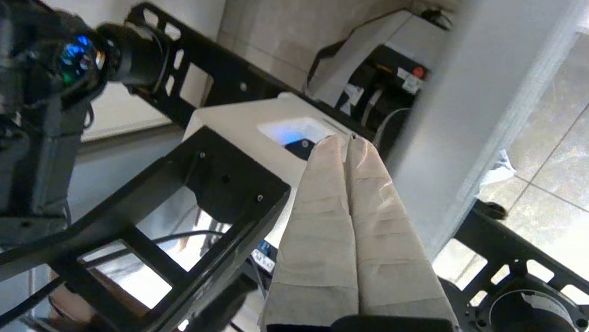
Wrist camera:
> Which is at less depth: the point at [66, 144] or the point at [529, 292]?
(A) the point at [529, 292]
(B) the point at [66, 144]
A
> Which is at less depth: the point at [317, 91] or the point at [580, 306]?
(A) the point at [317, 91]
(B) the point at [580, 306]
B
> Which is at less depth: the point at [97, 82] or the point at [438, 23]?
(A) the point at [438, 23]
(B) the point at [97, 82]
B
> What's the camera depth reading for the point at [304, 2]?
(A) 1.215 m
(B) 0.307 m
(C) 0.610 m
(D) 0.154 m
A
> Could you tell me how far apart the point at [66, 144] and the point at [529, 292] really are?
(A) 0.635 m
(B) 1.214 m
A
